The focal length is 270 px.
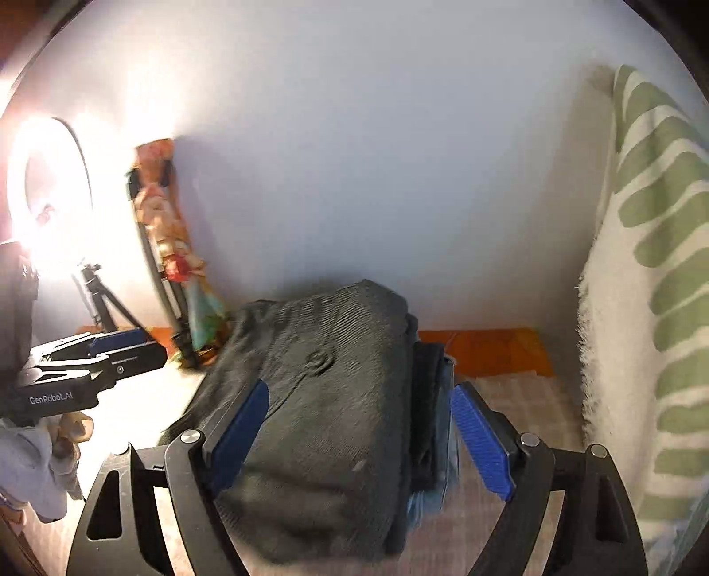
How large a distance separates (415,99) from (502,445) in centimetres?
26.3

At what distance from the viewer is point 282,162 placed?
0.242 m

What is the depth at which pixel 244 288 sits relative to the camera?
0.347m

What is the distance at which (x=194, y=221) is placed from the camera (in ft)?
0.941

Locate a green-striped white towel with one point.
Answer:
(652, 310)

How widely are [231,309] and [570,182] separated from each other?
47.1cm

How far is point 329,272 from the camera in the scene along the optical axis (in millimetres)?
322

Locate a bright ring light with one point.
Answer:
(49,186)

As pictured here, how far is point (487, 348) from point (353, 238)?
0.241 metres

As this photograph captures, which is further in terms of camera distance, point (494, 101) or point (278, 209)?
point (278, 209)

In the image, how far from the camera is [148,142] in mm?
214

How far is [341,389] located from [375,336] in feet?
0.179

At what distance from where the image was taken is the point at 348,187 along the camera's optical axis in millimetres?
256

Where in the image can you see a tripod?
[98,297]

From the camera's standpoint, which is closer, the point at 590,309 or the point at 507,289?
the point at 590,309

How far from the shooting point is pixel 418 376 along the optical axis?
0.218 meters

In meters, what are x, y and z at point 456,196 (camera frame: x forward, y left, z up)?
(0.249, -0.103, 0.111)

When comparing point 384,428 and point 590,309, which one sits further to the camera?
point 590,309

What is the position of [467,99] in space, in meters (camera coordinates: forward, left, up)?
(0.185, -0.105, 0.192)

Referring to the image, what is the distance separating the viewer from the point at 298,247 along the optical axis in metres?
0.304
